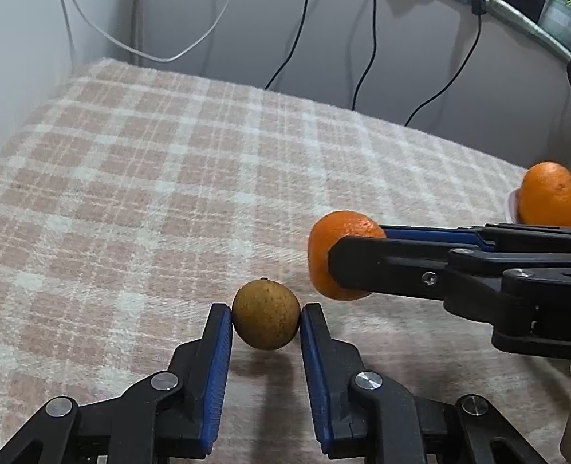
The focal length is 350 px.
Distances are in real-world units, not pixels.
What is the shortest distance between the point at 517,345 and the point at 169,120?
0.248m

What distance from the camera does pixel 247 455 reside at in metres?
0.113

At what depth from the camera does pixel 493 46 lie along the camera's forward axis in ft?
1.436

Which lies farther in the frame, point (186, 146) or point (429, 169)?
point (429, 169)

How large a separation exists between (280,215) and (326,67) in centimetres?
35.9

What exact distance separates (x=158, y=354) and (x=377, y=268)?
91 millimetres

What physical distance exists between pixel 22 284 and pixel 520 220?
1.109ft

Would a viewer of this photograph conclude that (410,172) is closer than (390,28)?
Yes

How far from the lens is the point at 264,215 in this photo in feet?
0.663

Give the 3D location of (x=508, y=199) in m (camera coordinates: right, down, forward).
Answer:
(0.182, -0.026, 0.245)

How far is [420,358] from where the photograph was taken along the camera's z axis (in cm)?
16.4

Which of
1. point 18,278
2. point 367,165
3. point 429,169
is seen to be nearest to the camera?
point 18,278

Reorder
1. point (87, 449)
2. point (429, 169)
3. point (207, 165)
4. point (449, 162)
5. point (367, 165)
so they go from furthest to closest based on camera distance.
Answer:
point (449, 162), point (429, 169), point (367, 165), point (207, 165), point (87, 449)

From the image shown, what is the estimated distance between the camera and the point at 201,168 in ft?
0.701

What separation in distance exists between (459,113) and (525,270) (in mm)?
563

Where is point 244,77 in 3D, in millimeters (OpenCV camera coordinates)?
(-57, -225, 477)

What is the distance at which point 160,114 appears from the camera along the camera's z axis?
24.1 centimetres

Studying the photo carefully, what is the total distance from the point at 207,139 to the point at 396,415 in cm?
21.3

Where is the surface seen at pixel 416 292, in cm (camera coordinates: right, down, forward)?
(4.3, 2.0, 10.8)

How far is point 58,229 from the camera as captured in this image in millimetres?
152

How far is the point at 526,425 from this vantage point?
14.6cm

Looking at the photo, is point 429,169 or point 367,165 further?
point 429,169

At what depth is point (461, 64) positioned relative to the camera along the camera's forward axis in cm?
46.7
